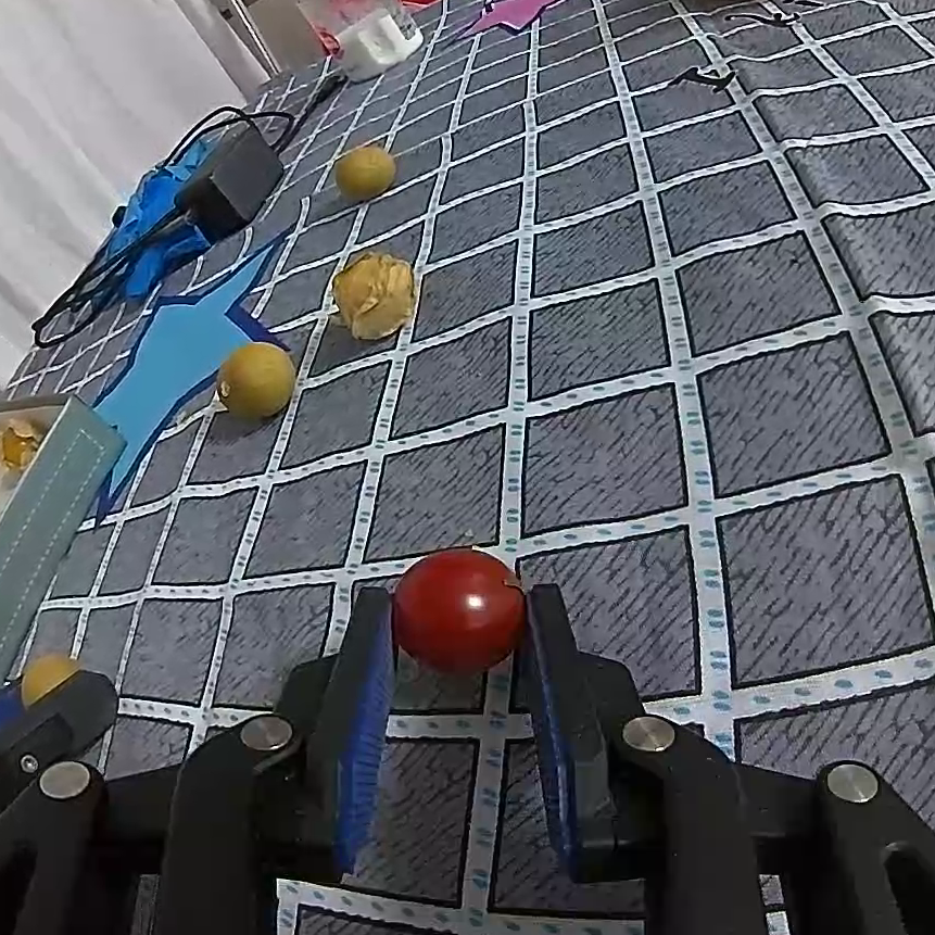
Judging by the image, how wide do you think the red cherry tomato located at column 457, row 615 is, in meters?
Around 0.023 m.
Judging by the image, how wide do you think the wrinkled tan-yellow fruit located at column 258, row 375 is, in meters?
Around 0.027 m.
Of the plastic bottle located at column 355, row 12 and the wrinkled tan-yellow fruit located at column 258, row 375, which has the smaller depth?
The wrinkled tan-yellow fruit.
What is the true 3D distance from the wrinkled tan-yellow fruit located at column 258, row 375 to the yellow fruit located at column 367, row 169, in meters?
Around 0.128 m.
